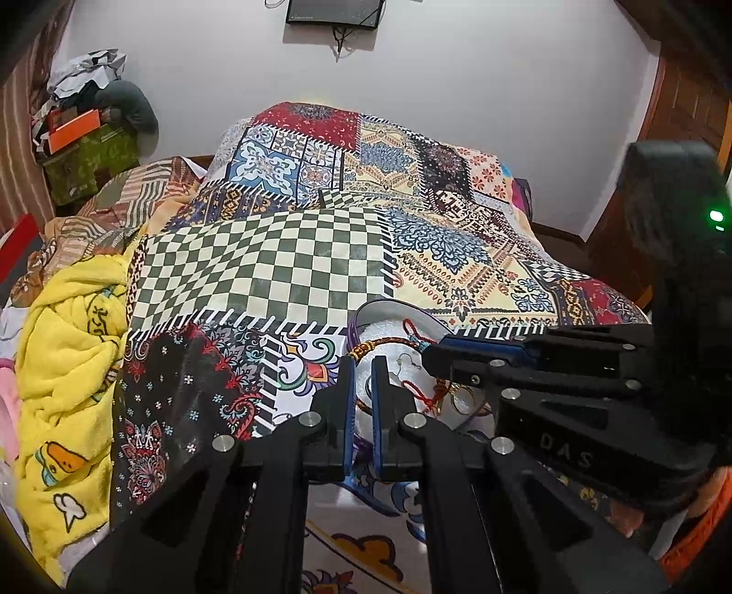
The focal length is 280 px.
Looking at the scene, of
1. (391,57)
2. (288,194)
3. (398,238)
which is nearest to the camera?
(398,238)

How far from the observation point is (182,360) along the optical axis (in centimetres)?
15.7

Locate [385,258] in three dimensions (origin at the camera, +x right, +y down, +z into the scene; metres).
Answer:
(0.015, -0.030, 0.235)

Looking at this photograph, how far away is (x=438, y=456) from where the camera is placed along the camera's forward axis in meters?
0.062

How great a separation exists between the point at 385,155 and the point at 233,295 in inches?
20.41

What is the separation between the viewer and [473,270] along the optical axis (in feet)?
0.807

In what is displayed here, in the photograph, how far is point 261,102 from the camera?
1.044 metres

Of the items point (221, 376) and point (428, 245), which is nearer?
point (221, 376)

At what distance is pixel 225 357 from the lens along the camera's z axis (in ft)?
0.541

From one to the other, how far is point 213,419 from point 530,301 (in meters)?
0.277

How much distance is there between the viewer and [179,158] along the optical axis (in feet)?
2.165

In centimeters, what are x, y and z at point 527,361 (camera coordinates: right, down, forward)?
(8.4, 3.5, 12.7)

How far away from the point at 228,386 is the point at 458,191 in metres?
0.580

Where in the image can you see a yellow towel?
(68, 365)

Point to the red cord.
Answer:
(412, 340)

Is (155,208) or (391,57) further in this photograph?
(391,57)

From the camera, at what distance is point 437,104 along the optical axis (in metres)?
1.129

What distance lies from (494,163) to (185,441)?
85.5 centimetres

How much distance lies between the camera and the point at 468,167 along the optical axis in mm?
629
